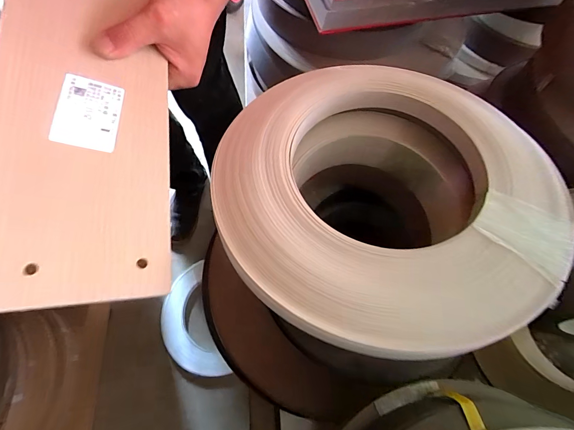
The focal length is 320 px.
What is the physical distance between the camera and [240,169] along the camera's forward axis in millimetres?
278

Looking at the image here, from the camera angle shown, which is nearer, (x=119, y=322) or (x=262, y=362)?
(x=262, y=362)

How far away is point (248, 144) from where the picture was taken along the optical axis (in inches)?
11.44

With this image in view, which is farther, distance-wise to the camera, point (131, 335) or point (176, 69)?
point (131, 335)

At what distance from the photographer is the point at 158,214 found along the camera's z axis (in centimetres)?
25.4

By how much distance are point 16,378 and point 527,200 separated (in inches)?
31.97

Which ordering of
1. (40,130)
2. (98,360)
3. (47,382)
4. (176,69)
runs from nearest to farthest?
(40,130) < (176,69) < (47,382) < (98,360)

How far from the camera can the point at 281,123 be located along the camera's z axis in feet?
0.967

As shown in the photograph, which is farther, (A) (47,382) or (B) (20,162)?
(A) (47,382)

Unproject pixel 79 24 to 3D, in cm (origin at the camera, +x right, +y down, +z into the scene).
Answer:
(-17.5, -16.1, 26.5)

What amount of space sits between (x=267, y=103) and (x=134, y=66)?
122mm

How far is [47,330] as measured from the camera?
65.7 cm

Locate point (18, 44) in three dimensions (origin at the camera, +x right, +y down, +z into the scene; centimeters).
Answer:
(-20.0, -12.8, 23.7)

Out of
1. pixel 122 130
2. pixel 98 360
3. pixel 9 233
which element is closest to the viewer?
pixel 9 233

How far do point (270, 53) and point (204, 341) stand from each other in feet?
2.251

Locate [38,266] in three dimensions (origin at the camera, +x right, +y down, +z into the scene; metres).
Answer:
(-0.159, 0.033, 0.209)

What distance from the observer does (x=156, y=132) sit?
10.66 inches

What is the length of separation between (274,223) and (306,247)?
33 mm

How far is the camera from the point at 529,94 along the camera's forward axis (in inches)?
17.84

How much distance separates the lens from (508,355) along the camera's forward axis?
0.460 m

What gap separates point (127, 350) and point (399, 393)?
72.8 cm

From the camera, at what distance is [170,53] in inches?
11.32

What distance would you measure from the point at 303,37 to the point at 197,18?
33.5 cm
